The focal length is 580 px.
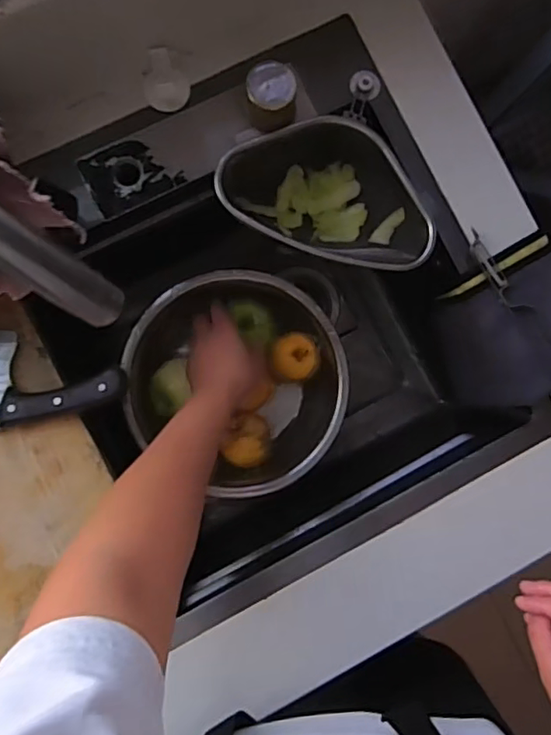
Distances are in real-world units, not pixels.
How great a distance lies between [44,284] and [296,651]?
48.1 cm

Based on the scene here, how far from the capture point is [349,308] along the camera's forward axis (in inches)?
30.73

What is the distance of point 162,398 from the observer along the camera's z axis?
2.216ft

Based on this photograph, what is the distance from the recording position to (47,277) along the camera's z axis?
0.255 metres

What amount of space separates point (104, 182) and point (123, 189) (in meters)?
0.019

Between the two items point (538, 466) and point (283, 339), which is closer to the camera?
point (538, 466)

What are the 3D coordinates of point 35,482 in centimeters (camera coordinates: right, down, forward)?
(-21.8, 10.3, 53.6)

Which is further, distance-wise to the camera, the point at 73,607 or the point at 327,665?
the point at 327,665

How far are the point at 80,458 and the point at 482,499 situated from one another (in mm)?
397

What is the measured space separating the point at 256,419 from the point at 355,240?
238 mm

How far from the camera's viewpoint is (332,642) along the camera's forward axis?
0.593m

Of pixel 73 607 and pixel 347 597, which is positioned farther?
pixel 347 597

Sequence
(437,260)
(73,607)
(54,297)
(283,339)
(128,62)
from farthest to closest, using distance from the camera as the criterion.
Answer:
1. (283,339)
2. (437,260)
3. (128,62)
4. (73,607)
5. (54,297)

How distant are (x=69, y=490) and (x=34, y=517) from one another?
0.127ft

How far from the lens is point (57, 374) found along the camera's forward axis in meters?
0.541

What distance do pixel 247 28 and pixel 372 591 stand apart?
1.889ft

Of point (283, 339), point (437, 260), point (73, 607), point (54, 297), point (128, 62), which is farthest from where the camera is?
point (283, 339)

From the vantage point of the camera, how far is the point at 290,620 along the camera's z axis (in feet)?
1.978

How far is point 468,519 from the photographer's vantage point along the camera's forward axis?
0.598m

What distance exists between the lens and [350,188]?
615mm

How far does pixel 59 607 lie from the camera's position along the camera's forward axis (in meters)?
0.307

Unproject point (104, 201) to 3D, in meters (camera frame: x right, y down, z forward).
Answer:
(-0.159, -0.154, 0.538)

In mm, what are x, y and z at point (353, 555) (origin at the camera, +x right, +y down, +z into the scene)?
(82, 195, 612)
